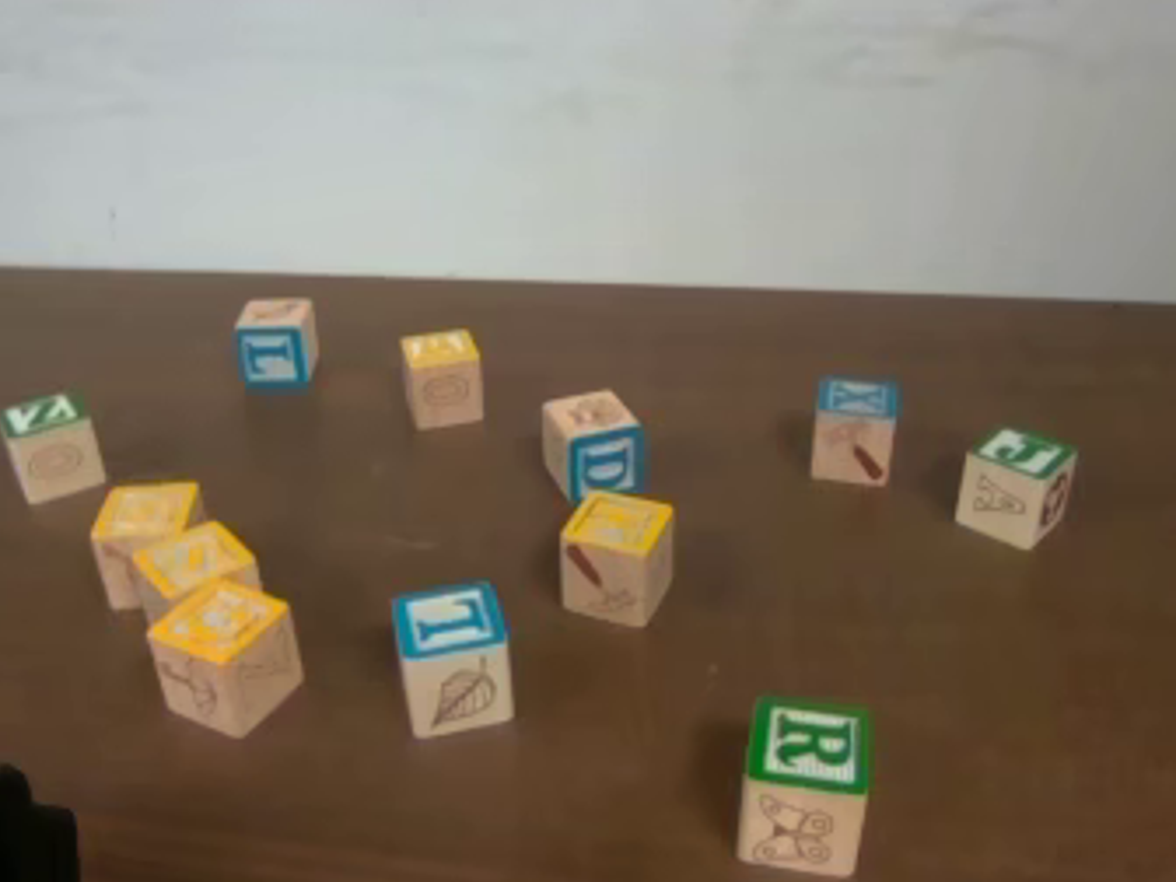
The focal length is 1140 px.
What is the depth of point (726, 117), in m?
0.583
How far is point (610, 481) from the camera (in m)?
0.438
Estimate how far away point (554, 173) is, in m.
0.607
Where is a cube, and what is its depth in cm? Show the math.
Location: (806, 785)
Opposite edges: (794, 870), (818, 704)
Span in pixels = sqrt((818 - 794)^2 + (870 - 704)^2) = 168 px
Real span ≈ 4.2 cm
Distance = focal length * real span / span in pixels = 1140 * 4.2 / 168 = 28.5 cm
